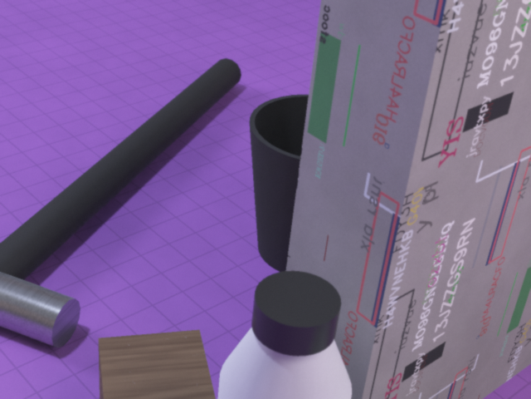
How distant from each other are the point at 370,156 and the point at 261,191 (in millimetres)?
198

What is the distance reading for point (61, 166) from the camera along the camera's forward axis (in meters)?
0.60

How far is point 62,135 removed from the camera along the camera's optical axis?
2.091 ft

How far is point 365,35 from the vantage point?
0.29m

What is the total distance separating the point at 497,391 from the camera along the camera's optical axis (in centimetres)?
45.4

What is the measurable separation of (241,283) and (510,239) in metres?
0.18

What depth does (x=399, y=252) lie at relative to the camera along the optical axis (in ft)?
1.03

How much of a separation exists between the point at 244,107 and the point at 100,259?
230 mm

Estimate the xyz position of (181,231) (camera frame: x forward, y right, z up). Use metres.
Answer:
(0.549, -0.054, -0.020)

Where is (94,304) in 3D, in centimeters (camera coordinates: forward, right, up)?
(48.3, -9.6, -5.9)

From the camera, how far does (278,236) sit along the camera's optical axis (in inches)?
19.91

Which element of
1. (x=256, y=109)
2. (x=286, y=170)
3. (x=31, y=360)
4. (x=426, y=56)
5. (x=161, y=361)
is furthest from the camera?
(x=256, y=109)

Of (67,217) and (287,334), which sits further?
(67,217)

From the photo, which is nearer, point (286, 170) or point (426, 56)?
point (426, 56)

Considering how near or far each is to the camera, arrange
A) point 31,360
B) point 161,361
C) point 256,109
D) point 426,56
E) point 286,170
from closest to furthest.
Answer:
point 426,56 → point 161,361 → point 31,360 → point 286,170 → point 256,109

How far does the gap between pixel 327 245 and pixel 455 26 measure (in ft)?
0.35

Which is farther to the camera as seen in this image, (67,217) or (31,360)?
(67,217)

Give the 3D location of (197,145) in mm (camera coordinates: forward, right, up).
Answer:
(642, -51, 40)

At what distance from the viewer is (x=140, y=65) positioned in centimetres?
75.1

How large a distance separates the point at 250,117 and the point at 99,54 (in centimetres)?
30.9

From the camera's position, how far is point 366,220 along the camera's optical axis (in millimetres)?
316

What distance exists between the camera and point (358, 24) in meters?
0.29

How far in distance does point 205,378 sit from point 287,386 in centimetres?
9.2
